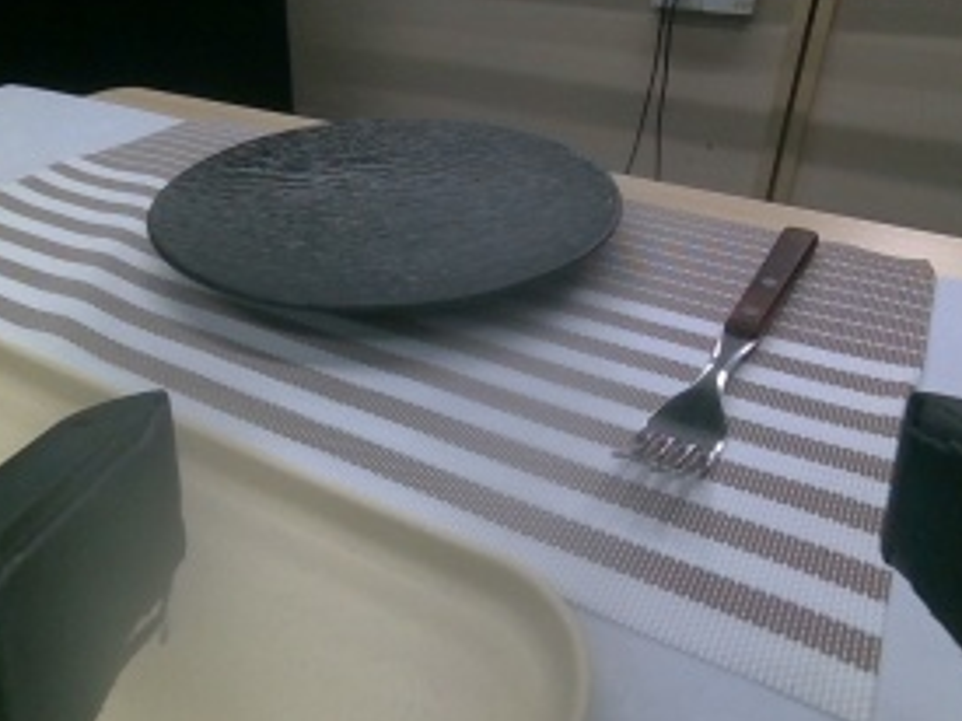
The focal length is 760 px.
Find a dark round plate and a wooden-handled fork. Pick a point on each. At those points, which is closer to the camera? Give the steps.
Dark round plate: at (383, 215), depth ≈ 36.0 cm
Wooden-handled fork: at (729, 351), depth ≈ 27.0 cm
Depths: 27.0 < 36.0
Closer: wooden-handled fork
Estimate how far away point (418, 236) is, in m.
0.341
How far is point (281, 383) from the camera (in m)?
0.260
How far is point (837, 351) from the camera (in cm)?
27.4
